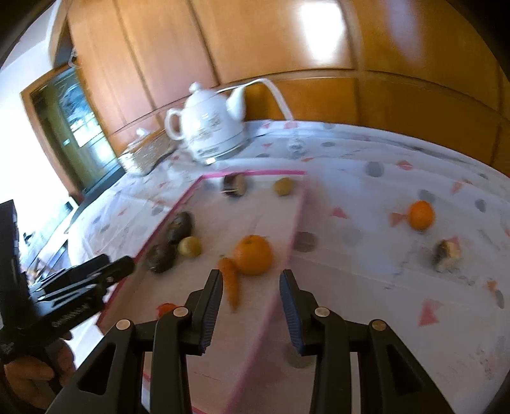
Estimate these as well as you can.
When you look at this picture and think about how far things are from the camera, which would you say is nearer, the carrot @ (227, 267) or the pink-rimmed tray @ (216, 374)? pink-rimmed tray
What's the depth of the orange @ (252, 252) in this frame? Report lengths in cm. 18.3
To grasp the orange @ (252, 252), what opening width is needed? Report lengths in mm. 38
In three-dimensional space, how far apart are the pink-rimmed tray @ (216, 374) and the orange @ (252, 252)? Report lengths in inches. 4.8
